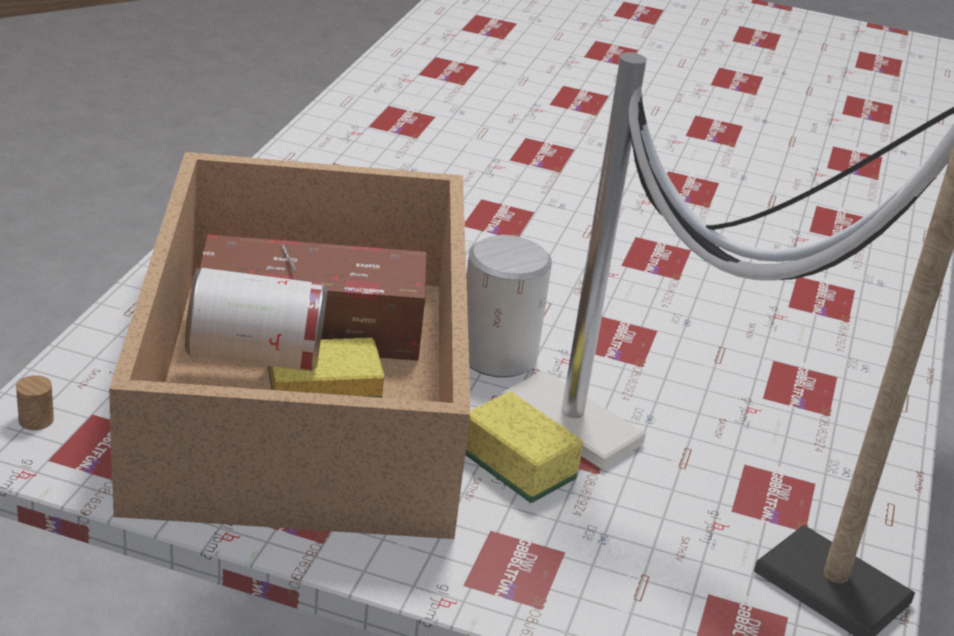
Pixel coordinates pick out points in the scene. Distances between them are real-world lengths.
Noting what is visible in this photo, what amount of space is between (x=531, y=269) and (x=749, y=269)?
25.0cm

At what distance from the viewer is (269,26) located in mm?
4422

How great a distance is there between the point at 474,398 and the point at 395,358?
0.085 m

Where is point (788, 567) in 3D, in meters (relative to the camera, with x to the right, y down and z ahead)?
(0.239, 0.191, 1.139)

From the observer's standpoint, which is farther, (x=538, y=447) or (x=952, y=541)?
(x=952, y=541)

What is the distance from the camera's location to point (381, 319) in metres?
1.313

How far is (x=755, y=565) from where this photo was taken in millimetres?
1147

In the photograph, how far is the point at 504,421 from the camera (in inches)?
47.83

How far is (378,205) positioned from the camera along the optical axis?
140.6 centimetres

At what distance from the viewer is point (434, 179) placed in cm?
139.2

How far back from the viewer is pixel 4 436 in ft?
3.926

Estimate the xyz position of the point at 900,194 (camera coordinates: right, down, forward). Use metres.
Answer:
(0.279, -0.081, 0.982)

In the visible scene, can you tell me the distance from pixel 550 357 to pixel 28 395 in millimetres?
465

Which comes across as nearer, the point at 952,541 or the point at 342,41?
the point at 952,541

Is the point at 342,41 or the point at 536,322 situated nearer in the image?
the point at 536,322

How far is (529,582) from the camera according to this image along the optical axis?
1116 mm

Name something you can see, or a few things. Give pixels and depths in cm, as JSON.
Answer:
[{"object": "can", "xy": [506, 304], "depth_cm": 129.3}]

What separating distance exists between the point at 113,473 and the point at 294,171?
15.28 inches
